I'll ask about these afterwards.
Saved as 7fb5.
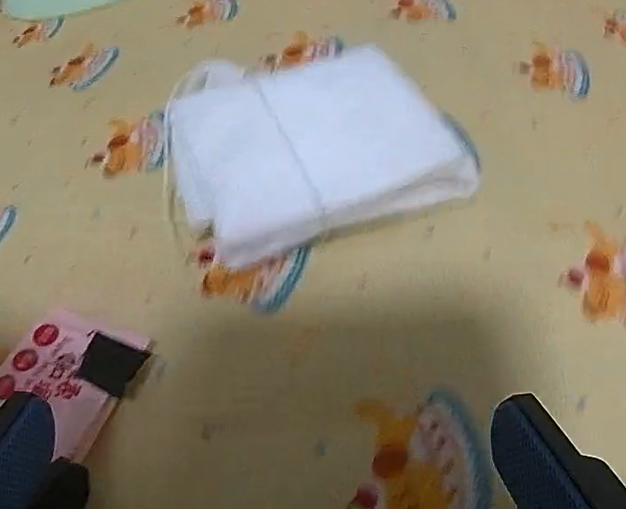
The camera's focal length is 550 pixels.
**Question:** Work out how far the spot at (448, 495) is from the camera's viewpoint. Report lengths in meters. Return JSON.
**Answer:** {"answer_m": 0.124}

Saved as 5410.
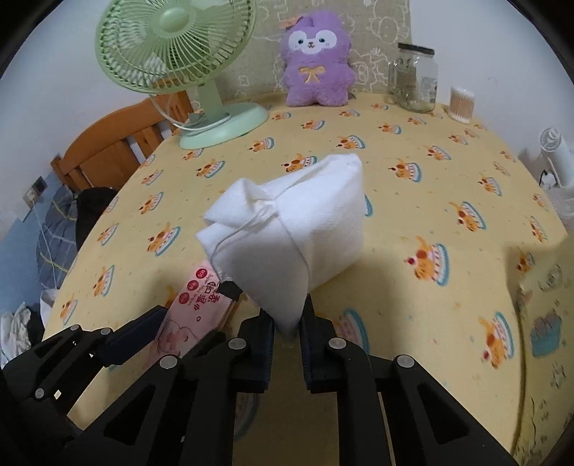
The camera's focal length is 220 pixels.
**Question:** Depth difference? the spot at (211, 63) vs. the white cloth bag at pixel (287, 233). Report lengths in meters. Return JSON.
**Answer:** {"answer_m": 0.123}

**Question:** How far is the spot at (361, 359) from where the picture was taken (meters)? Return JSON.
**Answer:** {"answer_m": 0.069}

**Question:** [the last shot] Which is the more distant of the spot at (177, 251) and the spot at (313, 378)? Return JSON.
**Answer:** {"answer": "spot at (177, 251)"}

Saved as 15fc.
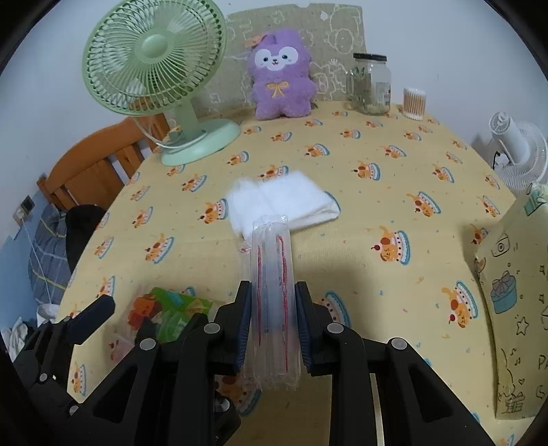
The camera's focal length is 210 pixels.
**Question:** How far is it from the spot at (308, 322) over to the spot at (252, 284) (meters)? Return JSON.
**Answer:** {"answer_m": 0.043}

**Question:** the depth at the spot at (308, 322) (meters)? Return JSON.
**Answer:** {"answer_m": 0.082}

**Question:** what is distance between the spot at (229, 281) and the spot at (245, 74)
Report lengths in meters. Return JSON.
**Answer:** {"answer_m": 0.495}

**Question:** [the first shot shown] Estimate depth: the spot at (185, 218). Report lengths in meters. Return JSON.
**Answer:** {"answer_m": 0.186}

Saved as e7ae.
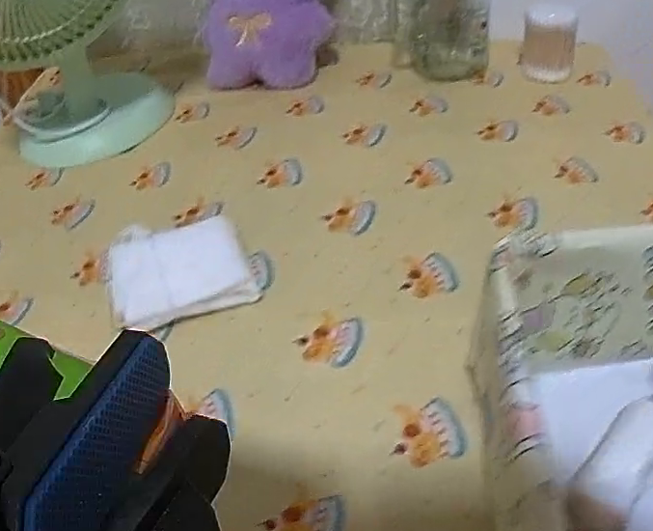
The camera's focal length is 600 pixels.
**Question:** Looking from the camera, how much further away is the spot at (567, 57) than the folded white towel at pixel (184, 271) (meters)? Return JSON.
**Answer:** {"answer_m": 0.182}

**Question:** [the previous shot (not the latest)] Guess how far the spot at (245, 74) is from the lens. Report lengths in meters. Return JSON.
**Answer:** {"answer_m": 0.408}

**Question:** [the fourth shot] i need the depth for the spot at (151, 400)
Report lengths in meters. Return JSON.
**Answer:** {"answer_m": 0.108}

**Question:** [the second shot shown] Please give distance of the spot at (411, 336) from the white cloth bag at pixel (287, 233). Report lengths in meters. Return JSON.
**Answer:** {"answer_m": 0.099}

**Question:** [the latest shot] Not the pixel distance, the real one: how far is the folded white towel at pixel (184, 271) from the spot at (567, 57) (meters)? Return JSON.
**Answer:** {"answer_m": 0.441}

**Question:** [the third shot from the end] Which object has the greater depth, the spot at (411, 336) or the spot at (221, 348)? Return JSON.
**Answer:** {"answer": "spot at (411, 336)"}

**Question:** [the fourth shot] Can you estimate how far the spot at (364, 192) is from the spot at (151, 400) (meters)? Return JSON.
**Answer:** {"answer_m": 0.358}

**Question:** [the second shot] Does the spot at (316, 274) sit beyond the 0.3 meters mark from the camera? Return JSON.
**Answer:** {"answer": false}

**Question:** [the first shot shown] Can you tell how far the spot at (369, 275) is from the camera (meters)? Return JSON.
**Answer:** {"answer_m": 0.166}

